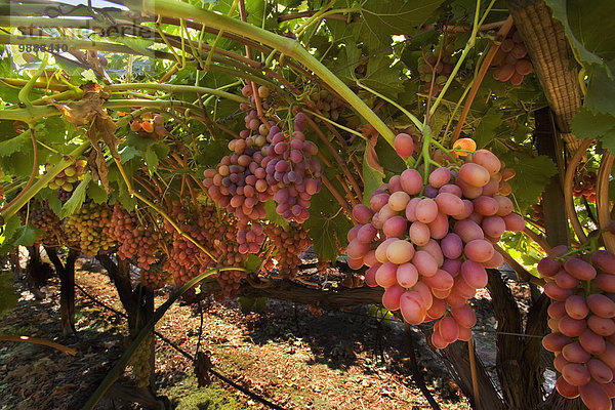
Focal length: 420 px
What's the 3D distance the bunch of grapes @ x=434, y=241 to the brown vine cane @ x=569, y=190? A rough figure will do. around 449mm
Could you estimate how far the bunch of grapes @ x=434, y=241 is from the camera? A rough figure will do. around 416mm
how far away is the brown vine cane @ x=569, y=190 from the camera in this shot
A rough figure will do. around 721mm
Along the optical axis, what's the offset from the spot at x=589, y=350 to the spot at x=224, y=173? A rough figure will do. around 142mm
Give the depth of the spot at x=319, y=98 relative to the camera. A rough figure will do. around 710mm
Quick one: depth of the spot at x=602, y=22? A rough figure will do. around 491mm
